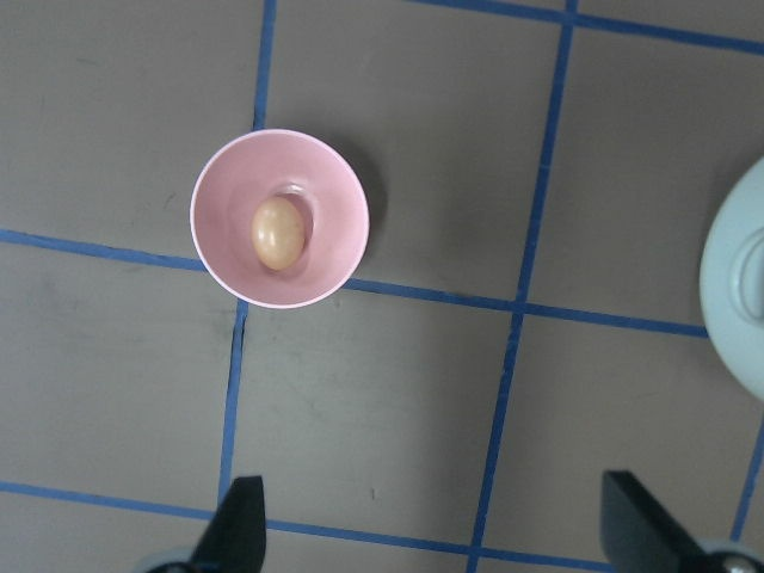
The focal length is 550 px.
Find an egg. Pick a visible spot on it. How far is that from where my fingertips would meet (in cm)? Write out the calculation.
Where the fingertips would meet: pixel (427, 486), depth ≈ 16.0 cm
Egg: pixel (277, 221), depth ≈ 45.1 cm
Ahead = object depth - fingertip depth = 45.1 - 16.0 = 29.1 cm
Right of the fingertips ≈ -10.1 cm
Down from the fingertips ≈ -11.1 cm
Total distance = sqrt(ahead^2 + right^2 + down^2) = sqrt(29.1^2 + (-10.1)^2 + (-11.1)^2) = 32.7 cm
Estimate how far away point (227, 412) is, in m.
0.502
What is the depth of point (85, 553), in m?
0.527
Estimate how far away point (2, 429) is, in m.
0.507
